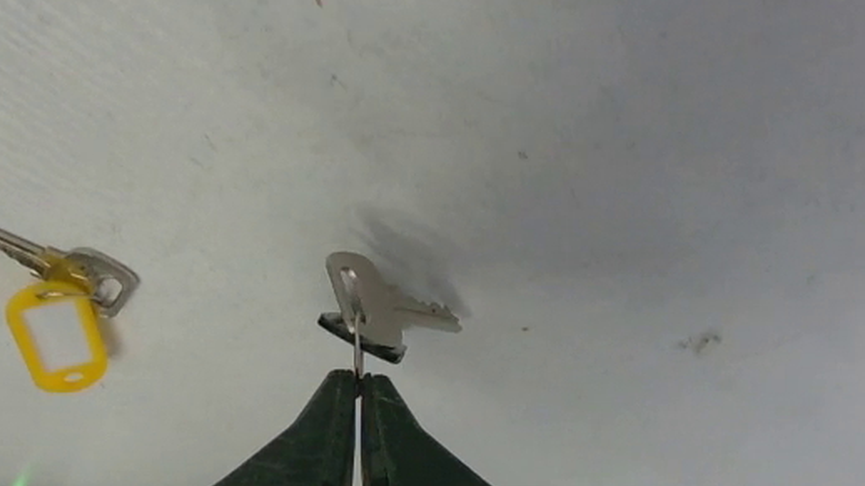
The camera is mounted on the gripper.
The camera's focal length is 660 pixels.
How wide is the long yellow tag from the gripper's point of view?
0.023 m
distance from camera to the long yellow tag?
0.188 m
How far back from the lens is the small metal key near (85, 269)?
0.185 m
